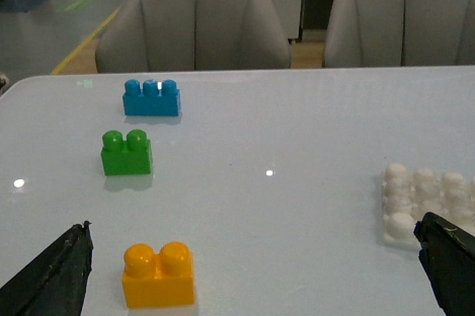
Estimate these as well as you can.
<question>The yellow block sits on which side of the fingers, left or right? Reply in plain English.</question>
<answer>I'm going with left.</answer>
<question>How far in the gripper's pointing direction does the yellow block lie beyond the fingertips? Reply in plain English.</question>
<answer>Roughly 170 millimetres.</answer>
